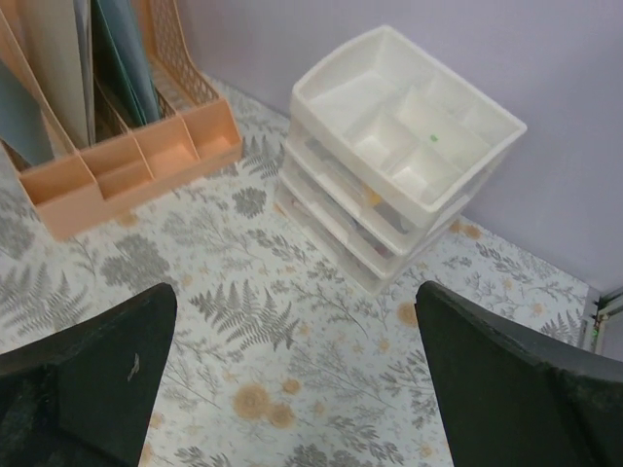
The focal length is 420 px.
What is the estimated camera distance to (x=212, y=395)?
528 mm

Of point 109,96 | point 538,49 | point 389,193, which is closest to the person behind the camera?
point 389,193

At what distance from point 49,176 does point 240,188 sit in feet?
0.93

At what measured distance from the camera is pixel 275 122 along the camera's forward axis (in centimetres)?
81.0

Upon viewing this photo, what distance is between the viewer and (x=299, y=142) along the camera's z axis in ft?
1.90

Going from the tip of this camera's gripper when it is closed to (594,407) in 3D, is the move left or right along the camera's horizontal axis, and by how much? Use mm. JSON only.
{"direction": "right", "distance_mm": 46}

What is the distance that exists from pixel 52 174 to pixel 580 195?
768 millimetres

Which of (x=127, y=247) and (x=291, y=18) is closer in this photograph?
(x=127, y=247)

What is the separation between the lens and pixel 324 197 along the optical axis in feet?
1.95

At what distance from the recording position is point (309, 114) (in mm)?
510

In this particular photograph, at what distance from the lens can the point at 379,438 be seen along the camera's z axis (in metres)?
0.54

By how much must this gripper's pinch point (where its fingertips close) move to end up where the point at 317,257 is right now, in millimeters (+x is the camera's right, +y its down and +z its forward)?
(15, 18, 515)

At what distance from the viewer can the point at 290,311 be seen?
1.993 feet

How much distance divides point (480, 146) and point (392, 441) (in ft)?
1.24

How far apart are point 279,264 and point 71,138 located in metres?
0.37

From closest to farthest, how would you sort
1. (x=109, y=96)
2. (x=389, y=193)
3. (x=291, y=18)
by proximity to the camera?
(x=389, y=193), (x=109, y=96), (x=291, y=18)

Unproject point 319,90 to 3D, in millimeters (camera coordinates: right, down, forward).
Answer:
(10, -184, 547)

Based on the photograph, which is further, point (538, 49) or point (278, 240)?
point (278, 240)

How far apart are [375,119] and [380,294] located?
0.27 metres

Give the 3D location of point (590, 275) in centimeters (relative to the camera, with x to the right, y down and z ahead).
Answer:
(47.4, 7.2, 72.5)

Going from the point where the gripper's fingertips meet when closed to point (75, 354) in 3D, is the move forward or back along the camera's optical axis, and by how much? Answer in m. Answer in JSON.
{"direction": "back", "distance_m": 0.068}

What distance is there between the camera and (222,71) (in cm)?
82.3

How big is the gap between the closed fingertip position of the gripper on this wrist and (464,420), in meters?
0.07

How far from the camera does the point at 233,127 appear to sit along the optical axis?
71.3 cm

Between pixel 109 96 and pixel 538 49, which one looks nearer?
pixel 538 49

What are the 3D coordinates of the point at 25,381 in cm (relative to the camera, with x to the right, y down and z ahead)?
(-4.7, 2.4, 6.6)

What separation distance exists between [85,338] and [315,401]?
1.639 feet
